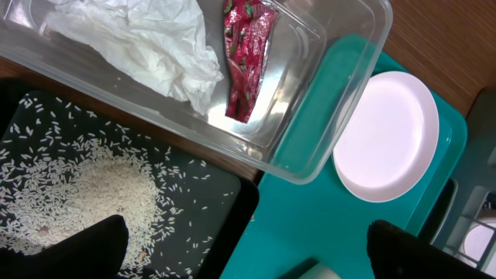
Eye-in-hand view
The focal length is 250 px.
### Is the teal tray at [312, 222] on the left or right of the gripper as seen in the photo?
Right

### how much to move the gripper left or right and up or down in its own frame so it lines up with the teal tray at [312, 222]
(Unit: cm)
9.2 cm to the right, 19.5 cm down

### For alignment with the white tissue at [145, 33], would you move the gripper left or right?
Left

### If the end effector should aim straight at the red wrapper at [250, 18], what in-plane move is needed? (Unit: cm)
0.1 cm to the right, 7.1 cm up

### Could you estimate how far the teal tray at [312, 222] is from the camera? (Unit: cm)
36.5 cm

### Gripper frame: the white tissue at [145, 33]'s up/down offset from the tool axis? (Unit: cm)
5.9 cm up

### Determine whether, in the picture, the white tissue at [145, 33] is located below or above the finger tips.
Above

